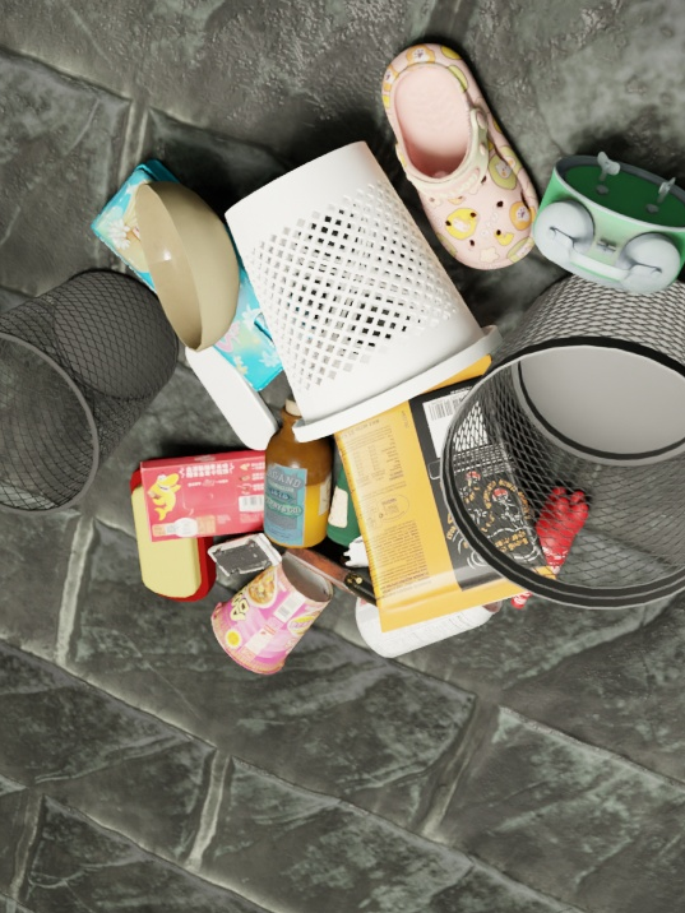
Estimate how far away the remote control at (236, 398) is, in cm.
118.2
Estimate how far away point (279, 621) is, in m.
1.204
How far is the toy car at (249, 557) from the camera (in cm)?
123.8
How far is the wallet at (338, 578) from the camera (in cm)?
117.7
